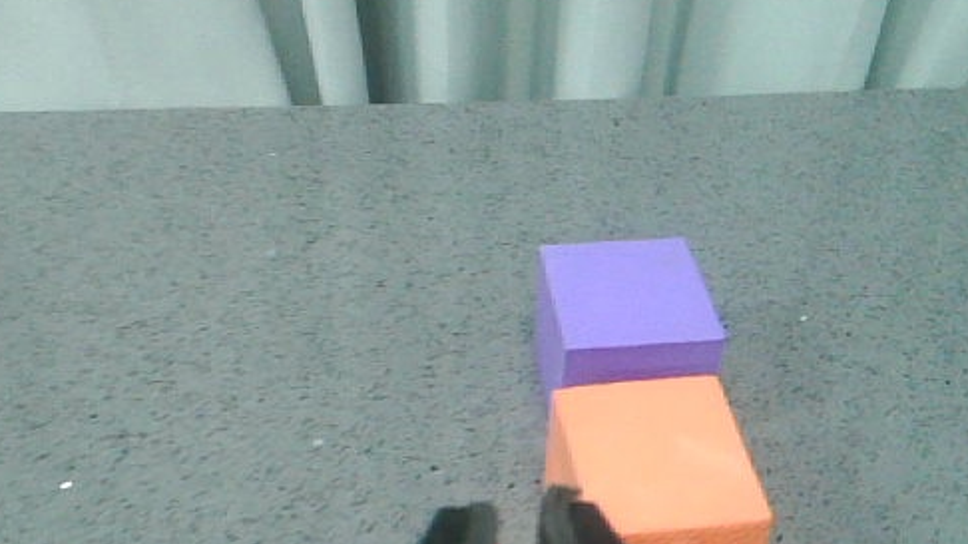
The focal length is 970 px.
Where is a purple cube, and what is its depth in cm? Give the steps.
Position in the image: (626, 313)
Opposite edges: (539, 320), (709, 300)
Apparent size = √((709 - 539)² + (320 - 300)²) = 171 px
True size ≈ 6.6 cm
Depth = focal length · true size / apparent size = 970 · 6.6 / 171 = 37.4 cm
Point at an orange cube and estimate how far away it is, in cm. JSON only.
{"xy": [654, 453], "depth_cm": 31.6}
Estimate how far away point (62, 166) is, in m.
0.518
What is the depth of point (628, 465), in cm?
31.3
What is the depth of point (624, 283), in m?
0.376
